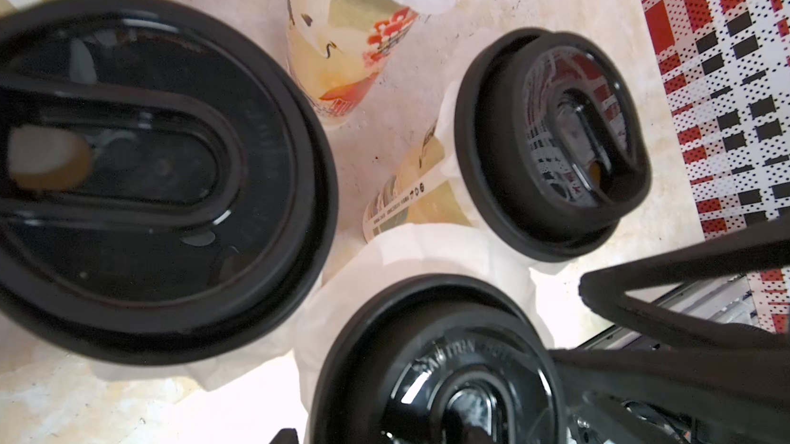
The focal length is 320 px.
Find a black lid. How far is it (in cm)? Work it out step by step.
Pixel: (548, 135)
Endpoints: (503, 36), (594, 248)
Apparent size = sqrt((594 - 503)^2 + (248 - 36)^2) = 231 px
Real size: about 8.7 cm
Depth = focal length * real size / apparent size = 320 * 8.7 / 231 = 12.1 cm
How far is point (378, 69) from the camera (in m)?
0.20
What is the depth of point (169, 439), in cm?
22.2
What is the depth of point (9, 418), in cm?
19.5
